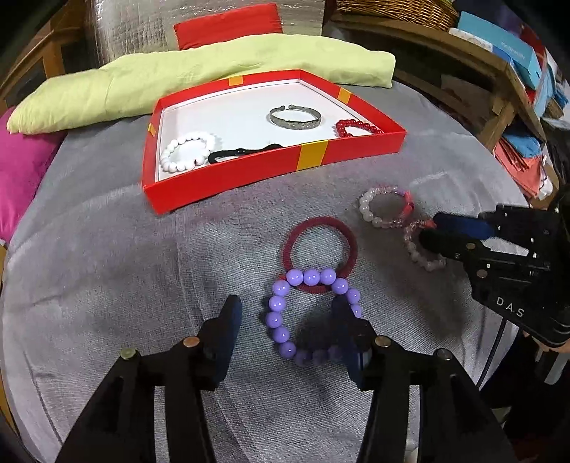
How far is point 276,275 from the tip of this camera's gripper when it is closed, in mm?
17

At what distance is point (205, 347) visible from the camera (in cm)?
7.5

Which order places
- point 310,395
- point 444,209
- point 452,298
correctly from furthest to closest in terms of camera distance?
point 444,209, point 452,298, point 310,395

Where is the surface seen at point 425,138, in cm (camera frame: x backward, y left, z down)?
(-26.1, -22.0, -16.7)

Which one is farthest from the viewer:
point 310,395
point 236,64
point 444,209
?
point 236,64

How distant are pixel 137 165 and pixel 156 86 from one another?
185 mm

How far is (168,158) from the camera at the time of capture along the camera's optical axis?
19.4cm

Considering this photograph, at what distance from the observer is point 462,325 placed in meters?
0.11

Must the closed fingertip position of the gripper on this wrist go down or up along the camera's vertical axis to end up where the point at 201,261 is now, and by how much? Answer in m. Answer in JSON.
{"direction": "up", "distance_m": 0.024}

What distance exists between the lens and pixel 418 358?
0.07 m

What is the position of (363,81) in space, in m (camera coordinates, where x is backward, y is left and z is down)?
(-0.374, -0.179, -0.373)

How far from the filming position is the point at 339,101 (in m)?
0.27

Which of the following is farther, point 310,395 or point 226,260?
point 226,260

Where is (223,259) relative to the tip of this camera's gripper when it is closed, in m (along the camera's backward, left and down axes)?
(-0.008, 0.040, -0.025)

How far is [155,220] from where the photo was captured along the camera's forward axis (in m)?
0.16

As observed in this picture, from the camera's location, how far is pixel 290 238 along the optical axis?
0.15 metres

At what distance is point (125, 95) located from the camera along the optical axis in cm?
22.6

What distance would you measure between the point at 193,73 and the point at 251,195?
30.4 centimetres

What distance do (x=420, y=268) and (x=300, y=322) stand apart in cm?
9.6

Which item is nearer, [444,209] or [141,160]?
[444,209]

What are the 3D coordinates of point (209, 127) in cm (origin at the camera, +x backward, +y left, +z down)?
(-22.7, 9.2, -14.3)

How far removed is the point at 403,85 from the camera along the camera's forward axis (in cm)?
41.9

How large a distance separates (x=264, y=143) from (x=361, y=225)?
0.13m

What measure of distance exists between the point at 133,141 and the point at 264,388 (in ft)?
1.09

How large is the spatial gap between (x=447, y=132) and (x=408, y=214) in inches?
13.00

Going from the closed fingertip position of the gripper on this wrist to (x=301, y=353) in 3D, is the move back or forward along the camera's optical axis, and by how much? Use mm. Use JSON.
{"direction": "back", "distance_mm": 22}

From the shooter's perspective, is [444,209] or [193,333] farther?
[444,209]
